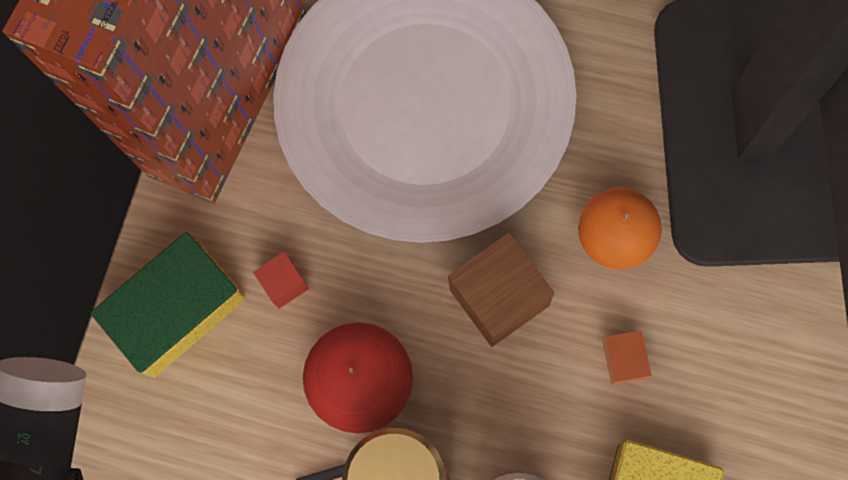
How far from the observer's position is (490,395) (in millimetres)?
809

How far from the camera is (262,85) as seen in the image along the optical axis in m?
0.85

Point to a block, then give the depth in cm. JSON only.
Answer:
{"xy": [626, 357], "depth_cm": 78.9}

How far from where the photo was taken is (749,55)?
2.798ft

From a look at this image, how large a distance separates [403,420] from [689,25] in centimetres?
38.6

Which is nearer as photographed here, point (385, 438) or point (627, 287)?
point (385, 438)

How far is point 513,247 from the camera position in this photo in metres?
0.78

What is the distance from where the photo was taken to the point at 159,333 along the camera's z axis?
2.603 feet

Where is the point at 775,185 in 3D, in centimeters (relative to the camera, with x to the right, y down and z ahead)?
(27.0, -4.2, 82.7)

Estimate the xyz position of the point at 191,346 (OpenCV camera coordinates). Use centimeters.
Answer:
(-17.9, 8.2, 82.9)

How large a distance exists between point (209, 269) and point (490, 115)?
25.1 cm

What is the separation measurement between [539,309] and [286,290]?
18.9 cm

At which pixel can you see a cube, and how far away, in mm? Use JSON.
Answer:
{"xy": [500, 289], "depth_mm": 772}

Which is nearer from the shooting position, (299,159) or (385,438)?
(385,438)

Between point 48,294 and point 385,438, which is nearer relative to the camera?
point 385,438

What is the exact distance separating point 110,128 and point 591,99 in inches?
14.63

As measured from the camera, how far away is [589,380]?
808 mm

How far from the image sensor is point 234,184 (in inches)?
33.79

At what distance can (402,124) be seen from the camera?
859 millimetres
